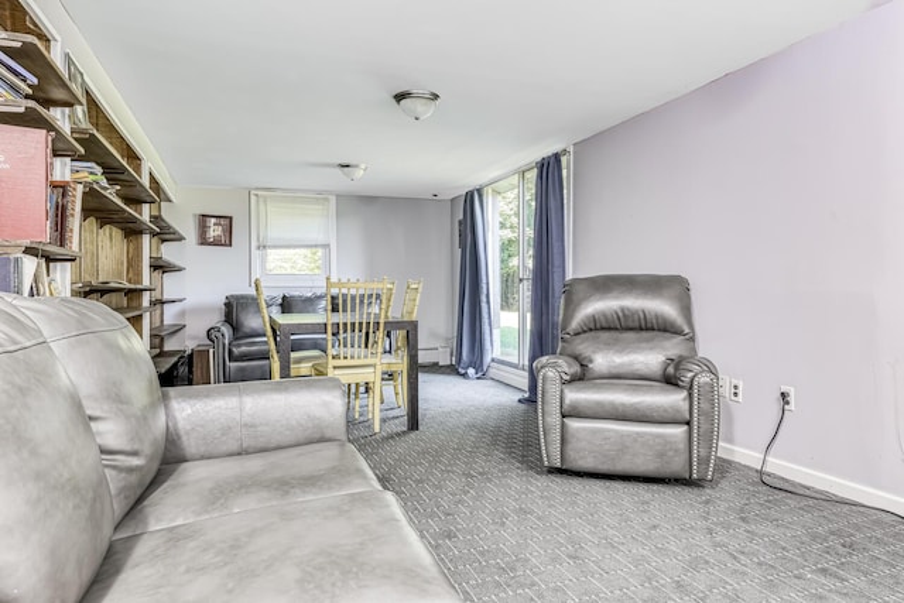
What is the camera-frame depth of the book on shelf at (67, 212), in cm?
197.9
